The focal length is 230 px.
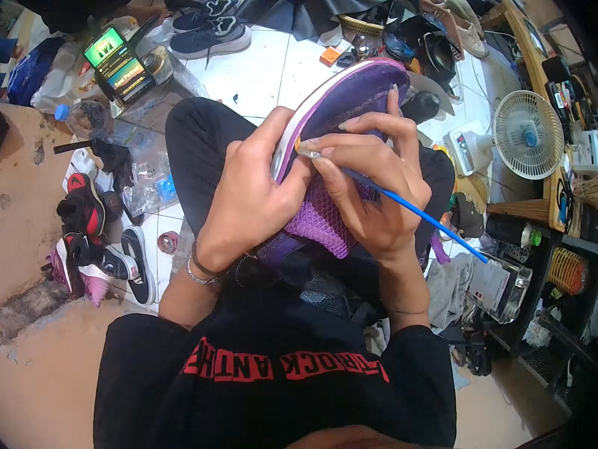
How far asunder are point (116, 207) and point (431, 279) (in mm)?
990

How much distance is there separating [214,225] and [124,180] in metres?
0.548

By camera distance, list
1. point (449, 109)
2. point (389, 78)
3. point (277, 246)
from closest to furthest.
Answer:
1. point (389, 78)
2. point (277, 246)
3. point (449, 109)

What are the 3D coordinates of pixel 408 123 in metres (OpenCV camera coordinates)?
(0.079, -0.070, 0.138)

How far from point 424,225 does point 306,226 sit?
33.2cm

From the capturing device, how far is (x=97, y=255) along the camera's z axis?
1.684 ft

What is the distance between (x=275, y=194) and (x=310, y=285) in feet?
0.698

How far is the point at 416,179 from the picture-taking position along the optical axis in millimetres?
147

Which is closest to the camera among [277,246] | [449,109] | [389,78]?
[389,78]

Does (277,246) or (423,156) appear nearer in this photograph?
(277,246)

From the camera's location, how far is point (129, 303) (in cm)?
60.3

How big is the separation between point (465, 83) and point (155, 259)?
1172mm

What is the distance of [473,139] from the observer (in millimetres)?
493

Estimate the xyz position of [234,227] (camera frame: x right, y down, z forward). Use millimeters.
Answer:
(-51, 2, 178)

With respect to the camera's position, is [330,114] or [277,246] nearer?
[330,114]

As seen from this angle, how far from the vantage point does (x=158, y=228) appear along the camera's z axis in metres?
0.581

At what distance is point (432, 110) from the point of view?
1.324 ft

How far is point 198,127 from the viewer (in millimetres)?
344

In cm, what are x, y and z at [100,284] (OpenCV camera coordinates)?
(-54.8, 17.4, 44.3)

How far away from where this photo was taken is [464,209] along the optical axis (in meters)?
0.505

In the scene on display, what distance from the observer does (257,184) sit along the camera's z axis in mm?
169

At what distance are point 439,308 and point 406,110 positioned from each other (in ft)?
1.877
